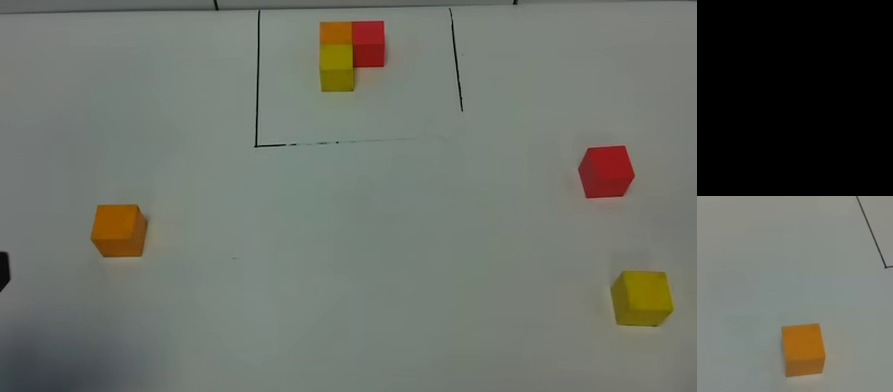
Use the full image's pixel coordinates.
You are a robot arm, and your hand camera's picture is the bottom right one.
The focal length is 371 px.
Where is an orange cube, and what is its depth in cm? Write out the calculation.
Position in the image: (804, 350)
Opposite edges: (801, 324), (806, 374)
Size in the image = sqrt((806 - 801)^2 + (374 - 324)^2) = 50 px
Actual size ≈ 5.3 cm
Distance from the camera = focal length * actual size / size in the image = 371 * 5.3 / 50 = 39.3 cm
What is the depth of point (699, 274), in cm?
45.8
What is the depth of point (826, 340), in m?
0.413
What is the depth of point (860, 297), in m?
0.444
